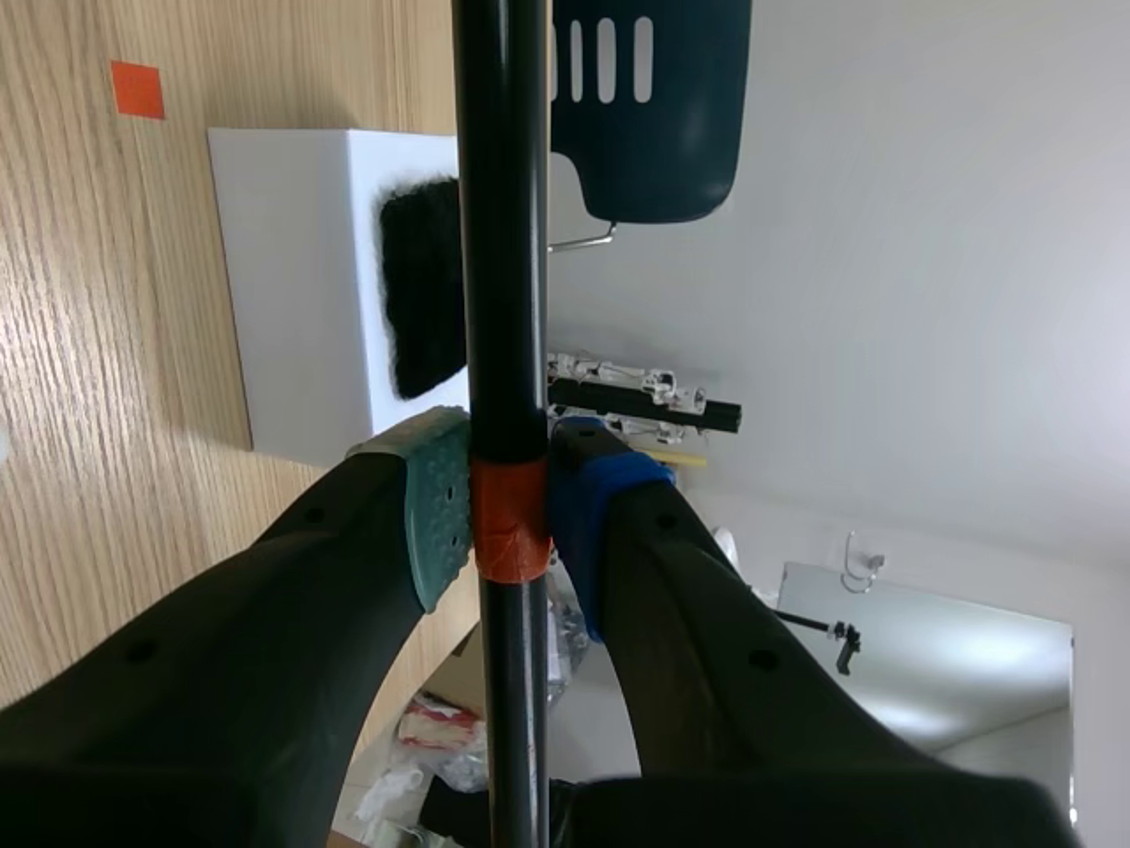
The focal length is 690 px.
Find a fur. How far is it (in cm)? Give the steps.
Pixel: (421, 290)
Edge pixels: (416, 183), (425, 391)
Size in the image = √((425 - 416)² + (391 - 183)²) = 208 px
Physical size ≈ 9.6 cm
Distance from the camera = focal length × physical size / size in the image = 690 × 9.6 / 208 = 31.8 cm
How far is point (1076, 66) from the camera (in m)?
1.082
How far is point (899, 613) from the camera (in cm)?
237.9
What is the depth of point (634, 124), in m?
0.961
